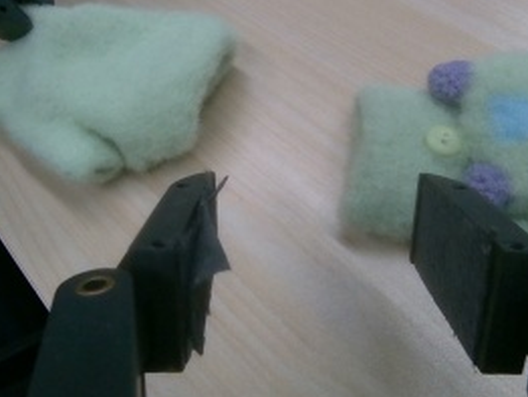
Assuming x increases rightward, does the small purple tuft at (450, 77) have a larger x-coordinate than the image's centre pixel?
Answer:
yes
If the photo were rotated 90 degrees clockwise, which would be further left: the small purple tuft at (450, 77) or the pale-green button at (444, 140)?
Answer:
the pale-green button
